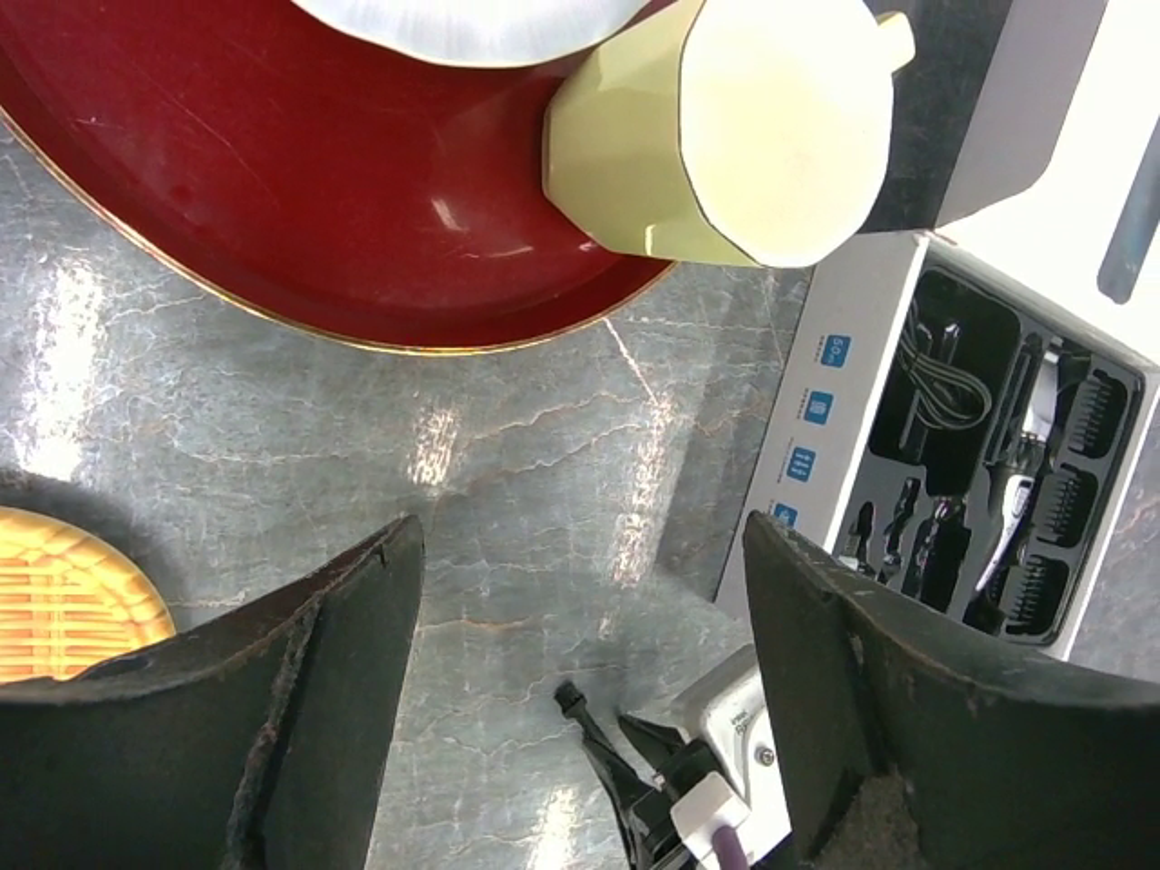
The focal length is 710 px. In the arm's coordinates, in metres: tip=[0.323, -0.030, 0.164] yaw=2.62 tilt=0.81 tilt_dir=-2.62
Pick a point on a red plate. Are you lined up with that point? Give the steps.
Red plate: at (345, 185)
Going straight down, the gripper lands at: (403, 416)
Gap right in the image ≈ -0.018 m
Gap up in the image ≈ 0.085 m
Image right, in the arm's axes = (cos(yaw), sin(yaw)) = (cos(2.62), sin(2.62)) = (-0.867, 0.498)
Image up, in the arm's axes = (-sin(yaw), cos(yaw)) = (-0.498, -0.867)
Move = gap right × image right + gap up × image up = -0.018 × (-0.867, 0.498) + 0.085 × (-0.498, -0.867) = (-0.027, -0.083) m
Goal = tip + move = (0.323, -0.030) + (-0.027, -0.083) = (0.296, -0.113) m
Distance to move = √((-0.027)² + (-0.083)²) = 0.087 m
Lined up (within 0.02 m)? 0.087 ≥ 0.02, so no
